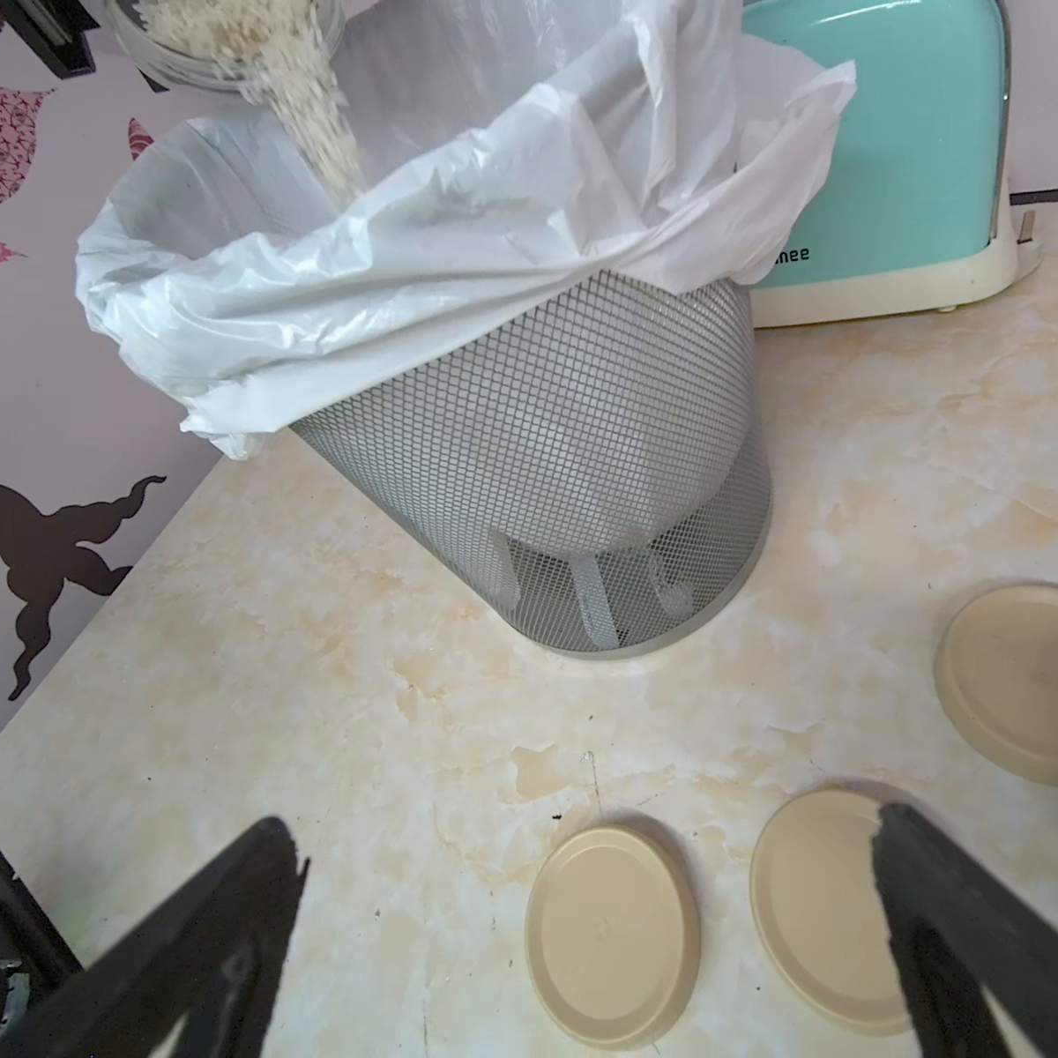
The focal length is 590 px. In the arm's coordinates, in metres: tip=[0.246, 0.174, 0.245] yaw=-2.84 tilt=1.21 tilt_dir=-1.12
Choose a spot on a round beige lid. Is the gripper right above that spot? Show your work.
Round beige lid: pixel (821, 920)
Spot straight below the gripper: (783, 987)
Error right in the picture ~ 0.022 m
Error up in the picture ~ 0.019 m
Picture right, in the arm's axes = (cos(yaw), sin(yaw)) = (cos(-2.84), sin(-2.84)) = (-0.955, -0.297)
Picture up, in the arm's axes = (-sin(yaw), cos(yaw)) = (0.297, -0.955)
Move = error right * picture right + error up * picture up = 0.022 * (-0.955, -0.297) + 0.019 * (0.297, -0.955) = (-0.015, -0.025) m
Goal = tip + move = (0.246, 0.174) + (-0.015, -0.025) = (0.231, 0.149) m
Distance to move = sqrt((-0.015)**2 + (-0.025)**2) = 0.029 m
Lined up (within 0.02 m)? 0.029 >= 0.02, so no
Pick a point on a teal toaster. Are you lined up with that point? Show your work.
Teal toaster: pixel (903, 240)
Spot straight below the gripper: (783, 987)
Error right in the picture ~ 0.162 m
Error up in the picture ~ 0.353 m
Picture right, in the arm's axes = (cos(yaw), sin(yaw)) = (cos(-2.84), sin(-2.84)) = (-0.955, -0.297)
Picture up, in the arm's axes = (-sin(yaw), cos(yaw)) = (0.297, -0.955)
Move = error right * picture right + error up * picture up = 0.162 * (-0.955, -0.297) + 0.353 * (0.297, -0.955) = (-0.050, -0.385) m
Goal = tip + move = (0.246, 0.174) + (-0.050, -0.385) = (0.196, -0.211) m
Distance to move = sqrt((-0.050)**2 + (-0.385)**2) = 0.388 m
Lined up (within 0.02 m)? 0.388 >= 0.02, so no
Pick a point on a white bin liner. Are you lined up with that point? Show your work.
White bin liner: pixel (650, 167)
Spot straight below the gripper: (783, 987)
Error right in the picture ~ 0.030 m, ignoring height (the point only appears left of the landing spot because of the viewpoint)
Error up in the picture ~ 0.147 m
Picture right, in the arm's axes = (cos(yaw), sin(yaw)) = (cos(-2.84), sin(-2.84)) = (-0.955, -0.297)
Picture up, in the arm's axes = (-sin(yaw), cos(yaw)) = (0.297, -0.955)
Move = error right * picture right + error up * picture up = 0.030 * (-0.955, -0.297) + 0.147 * (0.297, -0.955) = (0.015, -0.149) m
Goal = tip + move = (0.246, 0.174) + (0.015, -0.149) = (0.261, 0.025) m
Distance to move = sqrt(0.015**2 + (-0.149)**2) = 0.150 m
Lined up (within 0.02 m)? 0.150 >= 0.02, so no
